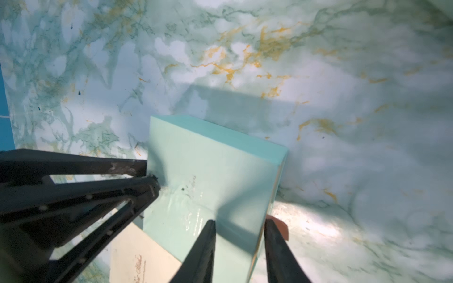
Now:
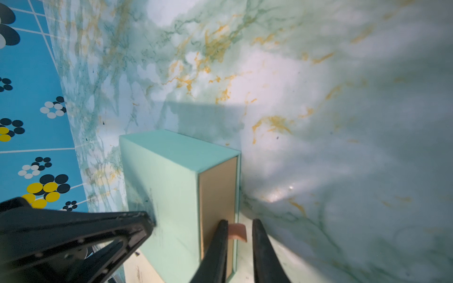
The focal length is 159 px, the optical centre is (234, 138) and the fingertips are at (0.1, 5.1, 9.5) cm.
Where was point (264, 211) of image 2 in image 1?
[296, 199]
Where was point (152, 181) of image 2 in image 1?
[198, 169]
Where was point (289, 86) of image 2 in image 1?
[343, 96]
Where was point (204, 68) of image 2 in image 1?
[253, 62]
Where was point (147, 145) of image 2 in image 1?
[195, 130]
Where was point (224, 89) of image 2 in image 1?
[273, 86]
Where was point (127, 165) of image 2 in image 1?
[150, 147]
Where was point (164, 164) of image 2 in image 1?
[228, 154]
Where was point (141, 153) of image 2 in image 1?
[185, 137]
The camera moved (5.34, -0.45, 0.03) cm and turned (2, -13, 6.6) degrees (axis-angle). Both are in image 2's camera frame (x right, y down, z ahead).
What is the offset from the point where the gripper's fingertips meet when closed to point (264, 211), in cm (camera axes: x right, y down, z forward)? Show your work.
Same point in image 1: (296, 199)
Lens distortion: small
Without the rotation = (296, 199) rotated by (-2, 13, -6.6) degrees = (352, 203)
Disparity in x = 352 - 264 = 88 px
Pixels from centre = 352 - 234 = 118 px
Depth = (focal length * move right - pixels from centre * move ahead) / disparity = (159 * 5.34 - 118 * 0.03) / 88 = (849.06 - 3.54) / 88 = 845.52 / 88 = 9.6 cm
Right of the camera ≈ 1.8 cm
Down from the camera ≈ 4.1 cm
From the fingertips = (right, down, depth) - fingertips = (1.8, 4.1, 9.6) - (0.1, 5.1, 9.5) = (1.7, -1.0, 0.1) cm
If I closed now, would that point be between the fingertips? maybe
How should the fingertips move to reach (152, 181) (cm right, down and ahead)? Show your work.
Same point in image 1: (198, 169)
Lens distortion: small
Without the rotation = (198, 169) rotated by (-2, 13, -6.6) degrees = (239, 176)
Disparity in x = 239 - 152 = 87 px
Pixels from centre = 239 - 234 = 5 px
Depth = (focal length * move right - pixels from centre * move ahead) / disparity = (159 * 5.34 - 5 * 0.03) / 87 = (849.06 - 0.15) / 87 = 848.91 / 87 = 9.8 cm
Right of the camera ≈ -5.1 cm
Down from the camera ≈ 2.5 cm
From the fingertips = (right, down, depth) - fingertips = (-5.1, 2.5, 9.8) - (0.1, 5.1, 9.5) = (-5.2, -2.6, 0.3) cm
If I closed now, would that point be between the fingertips? no
